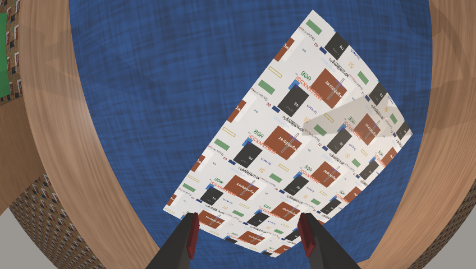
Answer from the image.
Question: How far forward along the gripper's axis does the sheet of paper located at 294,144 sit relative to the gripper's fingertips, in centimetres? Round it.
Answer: 10 centimetres along the approach axis.

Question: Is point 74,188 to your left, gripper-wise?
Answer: yes

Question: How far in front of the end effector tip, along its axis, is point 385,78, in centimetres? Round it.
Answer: Approx. 9 centimetres.

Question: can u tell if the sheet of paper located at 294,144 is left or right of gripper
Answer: Hmm, right.

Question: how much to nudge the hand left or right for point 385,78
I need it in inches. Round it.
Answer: Maybe 6 inches to the right.

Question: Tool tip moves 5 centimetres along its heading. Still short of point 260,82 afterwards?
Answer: yes

